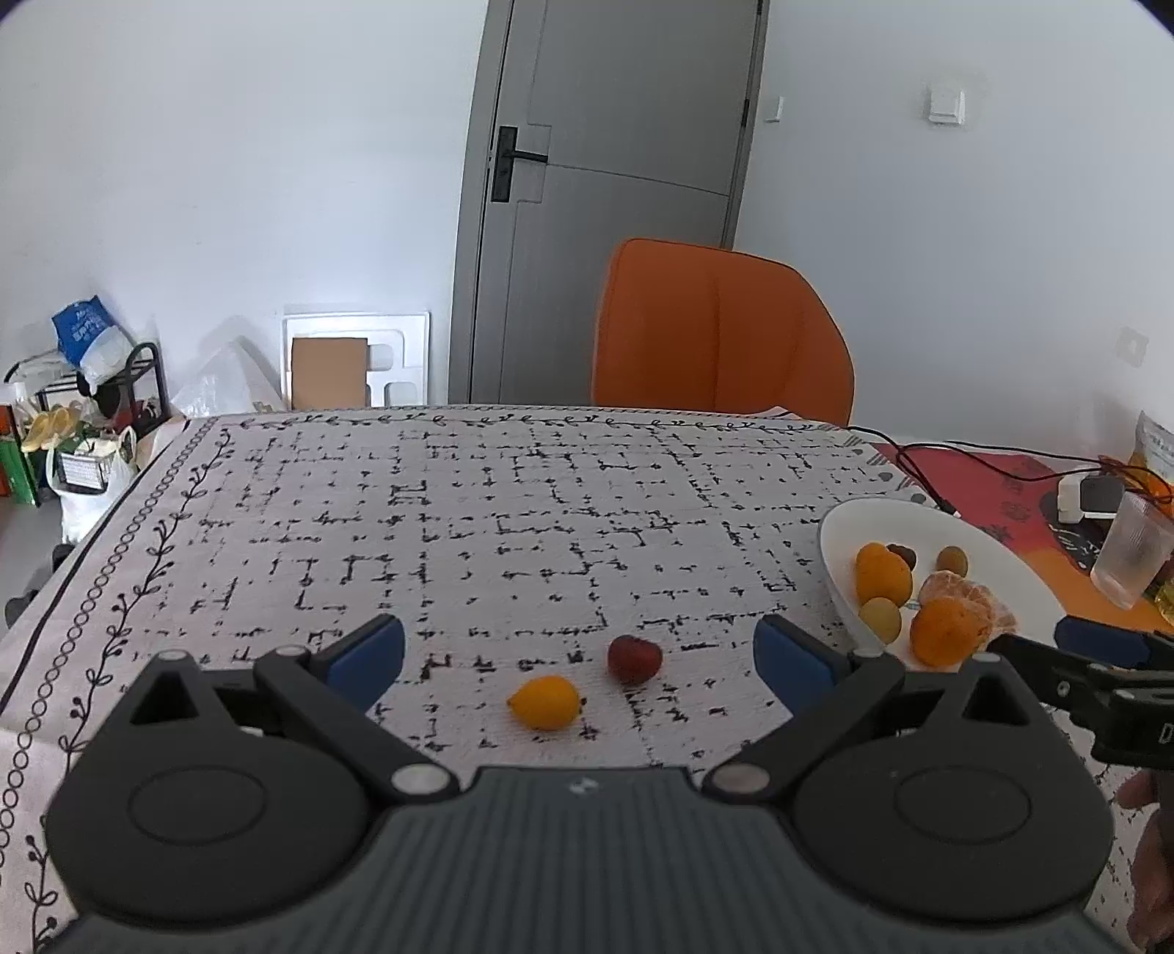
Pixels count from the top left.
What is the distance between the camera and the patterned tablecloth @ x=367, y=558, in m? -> 0.294
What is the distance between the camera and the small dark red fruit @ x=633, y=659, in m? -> 0.240
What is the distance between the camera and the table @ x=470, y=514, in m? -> 0.347
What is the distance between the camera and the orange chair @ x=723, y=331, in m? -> 0.829
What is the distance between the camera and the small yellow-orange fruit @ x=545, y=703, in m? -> 0.215
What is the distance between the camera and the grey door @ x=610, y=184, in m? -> 1.501
